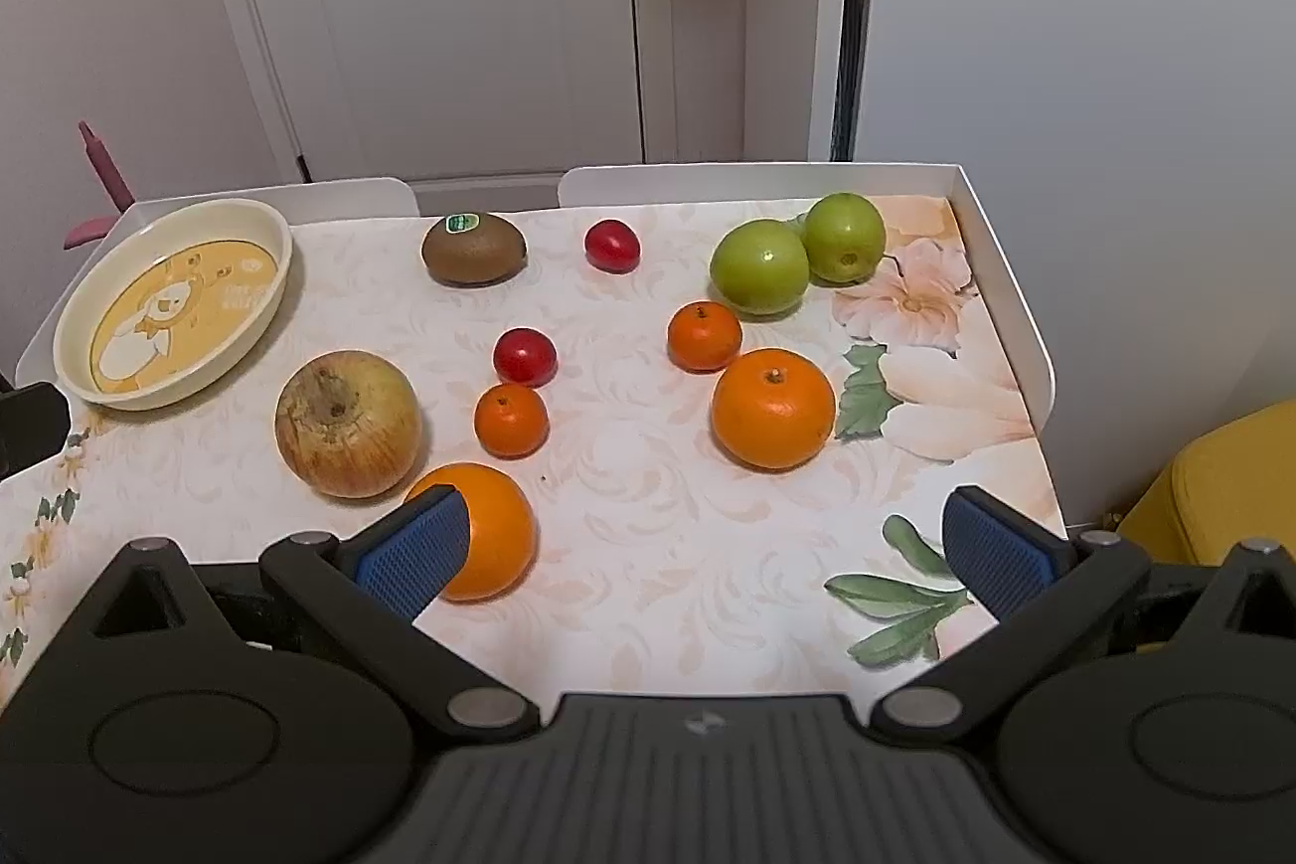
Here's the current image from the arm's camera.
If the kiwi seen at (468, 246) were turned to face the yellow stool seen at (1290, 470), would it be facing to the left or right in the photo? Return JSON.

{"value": "right"}

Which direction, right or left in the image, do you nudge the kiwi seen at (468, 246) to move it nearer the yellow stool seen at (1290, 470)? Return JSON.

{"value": "right"}

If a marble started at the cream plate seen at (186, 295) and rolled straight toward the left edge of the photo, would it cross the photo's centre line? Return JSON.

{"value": "no"}

